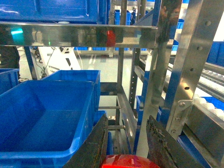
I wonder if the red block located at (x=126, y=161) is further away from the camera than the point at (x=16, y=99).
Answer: nope
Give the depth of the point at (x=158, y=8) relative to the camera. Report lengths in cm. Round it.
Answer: around 24 centimetres
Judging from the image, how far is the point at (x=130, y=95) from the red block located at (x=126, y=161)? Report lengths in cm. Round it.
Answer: around 105 centimetres
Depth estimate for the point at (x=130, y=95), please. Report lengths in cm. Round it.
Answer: around 112 centimetres
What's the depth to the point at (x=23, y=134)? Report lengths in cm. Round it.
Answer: around 55 centimetres
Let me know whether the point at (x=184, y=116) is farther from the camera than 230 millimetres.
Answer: yep
